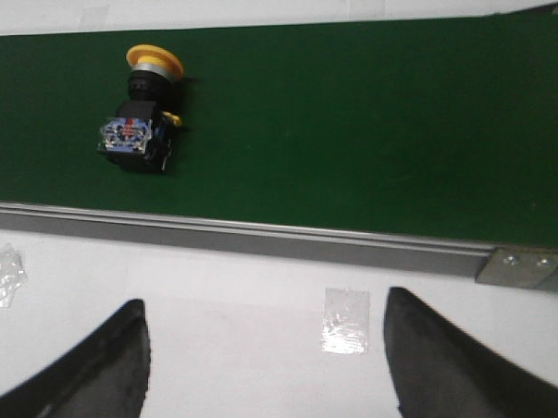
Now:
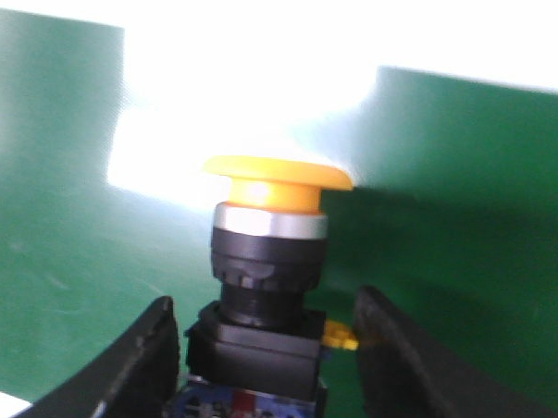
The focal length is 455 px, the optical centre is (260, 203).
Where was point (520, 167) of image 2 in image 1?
[419, 53]
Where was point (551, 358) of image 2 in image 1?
[453, 133]
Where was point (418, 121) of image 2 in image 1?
[367, 43]
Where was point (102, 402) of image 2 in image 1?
on the gripper
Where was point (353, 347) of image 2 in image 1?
on the gripper
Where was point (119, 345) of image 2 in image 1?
on the gripper
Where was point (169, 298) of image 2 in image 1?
on the gripper
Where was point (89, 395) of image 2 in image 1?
on the gripper
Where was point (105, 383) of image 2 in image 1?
on the gripper
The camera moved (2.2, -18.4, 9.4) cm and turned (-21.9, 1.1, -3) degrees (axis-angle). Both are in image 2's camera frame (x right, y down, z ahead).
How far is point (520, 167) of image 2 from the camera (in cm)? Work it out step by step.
Same point in image 1: (419, 53)
Lens distortion: small
Without the rotation = (419, 53) rotated by (21.9, -1.1, 3) degrees = (460, -167)
Parallax in y = -167 − 167 = -334 px
Pixels from centre = -167 − 203 = -370 px
Depth = (focal length × move down − pixels from centre × move ahead) / parallax = (455 × (-18.4) − (-370) × 9.4) / (-334) = (-8372 − (-3478)) / (-334) = -4894 / (-334) = 14.7 cm
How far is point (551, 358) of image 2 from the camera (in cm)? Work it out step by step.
Same point in image 1: (453, 133)
Lens distortion: small
Without the rotation = (453, 133) rotated by (21.9, -1.1, 3) degrees = (478, -53)
Parallax in y = -53 − 358 = -411 px
Pixels from centre = -53 − 203 = -256 px
Depth = (focal length × move down − pixels from centre × move ahead) / parallax = (455 × (-18.4) − (-256) × 9.4) / (-411) = (-8372 − (-2406.4)) / (-411) = -5965.6 / (-411) = 14.5 cm
